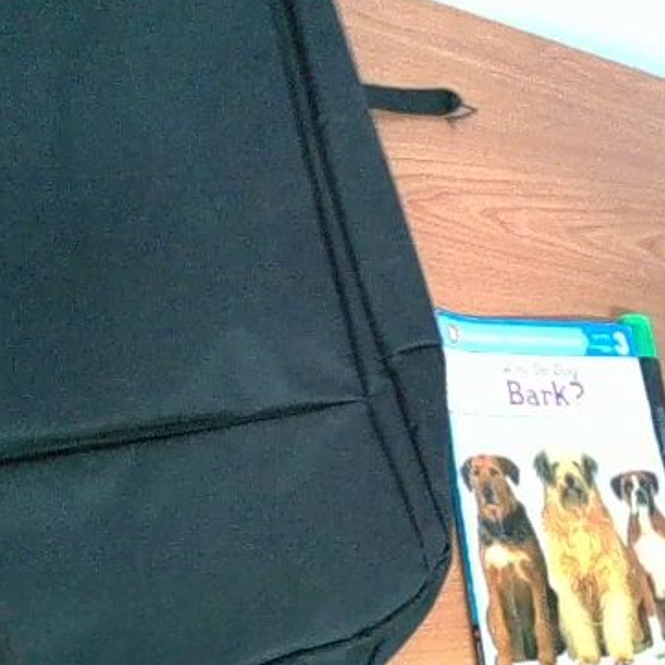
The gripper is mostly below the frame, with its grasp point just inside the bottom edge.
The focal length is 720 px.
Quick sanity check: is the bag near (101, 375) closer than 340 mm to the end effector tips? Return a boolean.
True
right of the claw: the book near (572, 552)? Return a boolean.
True
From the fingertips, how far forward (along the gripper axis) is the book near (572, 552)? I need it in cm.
26.2 cm
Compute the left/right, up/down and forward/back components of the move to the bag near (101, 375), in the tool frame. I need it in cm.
9.8 cm left, then 4.6 cm down, then 19.5 cm forward
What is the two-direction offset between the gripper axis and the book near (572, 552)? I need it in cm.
13.1 cm right, then 18.5 cm down
